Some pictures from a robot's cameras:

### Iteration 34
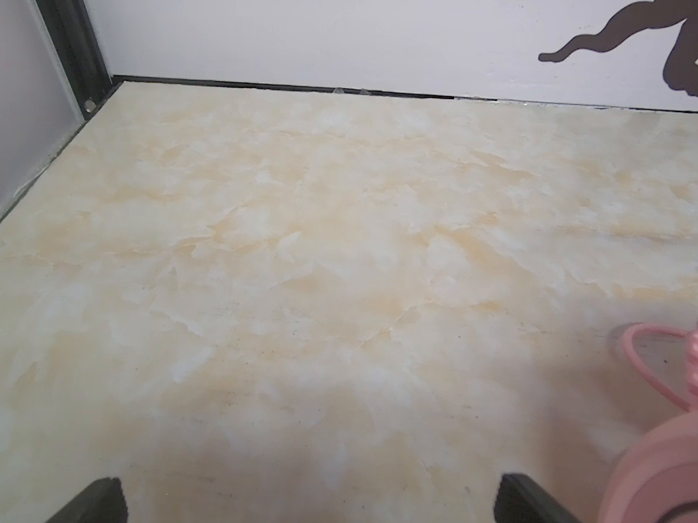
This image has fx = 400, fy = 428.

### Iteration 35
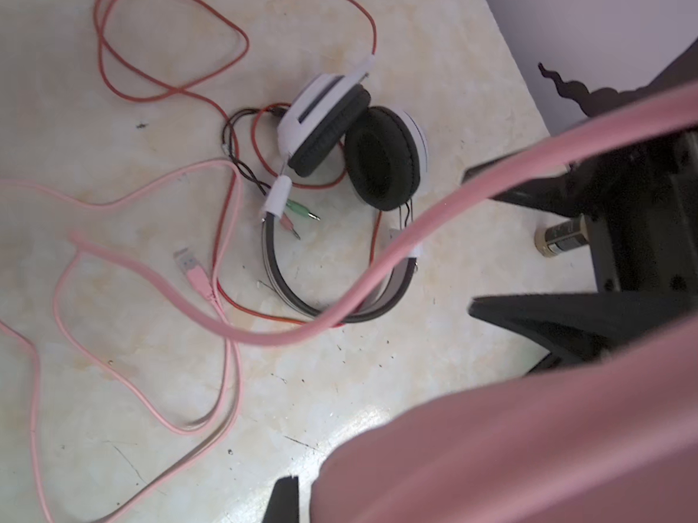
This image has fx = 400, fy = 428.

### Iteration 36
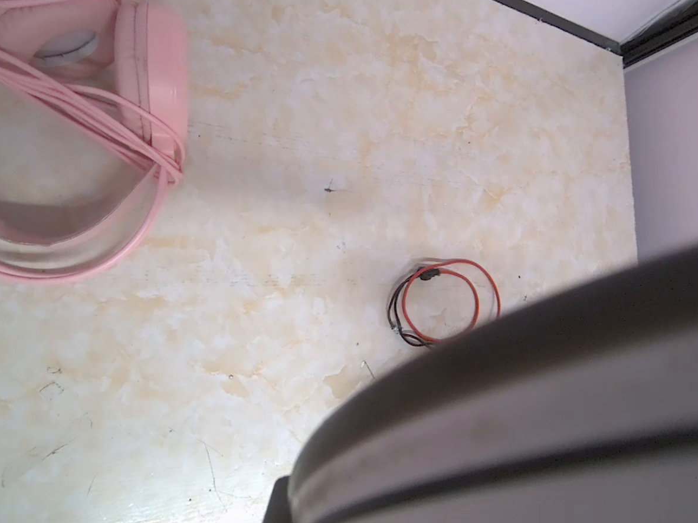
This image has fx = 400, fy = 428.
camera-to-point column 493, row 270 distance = 54.1 centimetres.
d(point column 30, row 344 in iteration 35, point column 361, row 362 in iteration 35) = 29.6 centimetres.
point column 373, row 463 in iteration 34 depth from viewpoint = 16.6 centimetres.
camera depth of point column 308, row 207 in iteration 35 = 42.9 centimetres.
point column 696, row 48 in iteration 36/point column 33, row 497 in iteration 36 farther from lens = Point column 696, row 48 in iteration 36.
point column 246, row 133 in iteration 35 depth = 41.3 centimetres.
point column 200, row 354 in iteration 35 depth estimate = 34.2 centimetres.
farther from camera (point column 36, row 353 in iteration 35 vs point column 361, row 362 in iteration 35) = Point column 361, row 362 in iteration 35.
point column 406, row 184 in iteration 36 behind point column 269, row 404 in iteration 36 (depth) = 11.2 centimetres.
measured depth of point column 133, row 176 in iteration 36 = 33.4 centimetres.
